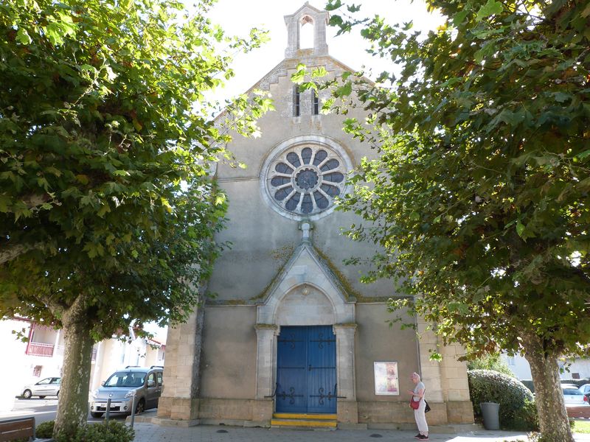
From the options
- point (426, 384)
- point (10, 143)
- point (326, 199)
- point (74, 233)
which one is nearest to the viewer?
point (10, 143)

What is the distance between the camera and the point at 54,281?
813cm

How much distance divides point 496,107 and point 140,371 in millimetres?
18164

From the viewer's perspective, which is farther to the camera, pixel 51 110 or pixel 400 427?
pixel 400 427

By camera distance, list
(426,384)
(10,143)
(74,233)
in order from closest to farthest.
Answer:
1. (10,143)
2. (74,233)
3. (426,384)

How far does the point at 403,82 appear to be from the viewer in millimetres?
5406

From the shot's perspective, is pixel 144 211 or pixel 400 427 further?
pixel 400 427

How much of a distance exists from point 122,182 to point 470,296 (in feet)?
14.1

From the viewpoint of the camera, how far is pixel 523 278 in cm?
460

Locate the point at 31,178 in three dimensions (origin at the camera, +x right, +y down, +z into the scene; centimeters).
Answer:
(-275, -44, 459)

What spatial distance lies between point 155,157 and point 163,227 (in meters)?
0.92

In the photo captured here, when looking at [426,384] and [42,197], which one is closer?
[42,197]

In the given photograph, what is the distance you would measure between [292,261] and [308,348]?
2747 mm

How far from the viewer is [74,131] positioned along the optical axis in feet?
15.9

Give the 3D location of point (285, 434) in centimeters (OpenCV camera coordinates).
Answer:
(-26, 552, 1138)

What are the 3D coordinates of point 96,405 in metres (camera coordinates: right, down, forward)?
(-7.11, 6.61, 15.74)

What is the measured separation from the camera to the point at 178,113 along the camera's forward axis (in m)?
5.99

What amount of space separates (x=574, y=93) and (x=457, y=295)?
8.28 feet

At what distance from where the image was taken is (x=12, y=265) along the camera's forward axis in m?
6.55

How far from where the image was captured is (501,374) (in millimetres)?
13953

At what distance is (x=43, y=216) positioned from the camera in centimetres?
562

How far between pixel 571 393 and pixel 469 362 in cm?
764

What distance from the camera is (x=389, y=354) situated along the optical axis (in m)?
12.8
